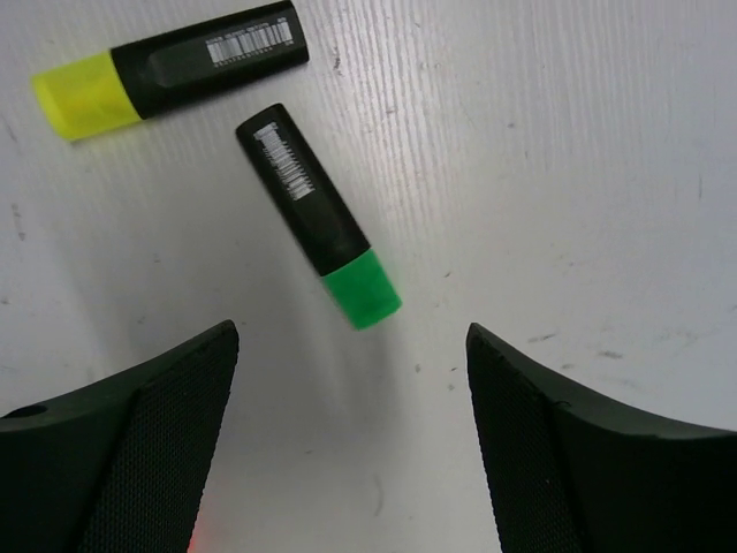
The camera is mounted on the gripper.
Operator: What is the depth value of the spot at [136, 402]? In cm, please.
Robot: 8.6 cm
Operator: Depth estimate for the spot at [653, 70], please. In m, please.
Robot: 0.212 m
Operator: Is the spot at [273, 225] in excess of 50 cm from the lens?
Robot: No
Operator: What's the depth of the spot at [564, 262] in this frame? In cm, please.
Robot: 23.1 cm
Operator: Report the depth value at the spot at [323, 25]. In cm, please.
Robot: 18.9 cm
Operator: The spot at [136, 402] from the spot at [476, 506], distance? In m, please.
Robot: 0.236 m
